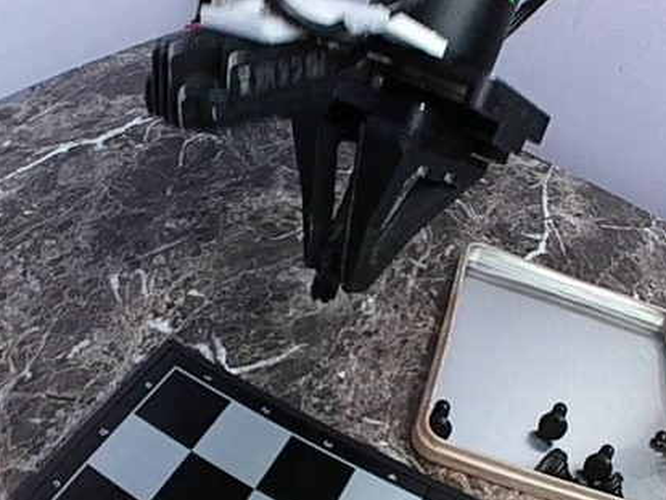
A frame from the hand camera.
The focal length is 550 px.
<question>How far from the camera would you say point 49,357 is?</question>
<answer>0.255 m</answer>
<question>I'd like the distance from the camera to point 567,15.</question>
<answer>0.511 m</answer>
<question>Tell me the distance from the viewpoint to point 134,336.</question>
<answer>0.277 m</answer>
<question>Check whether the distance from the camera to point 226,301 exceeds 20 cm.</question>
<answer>Yes</answer>
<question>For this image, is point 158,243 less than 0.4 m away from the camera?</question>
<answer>Yes</answer>
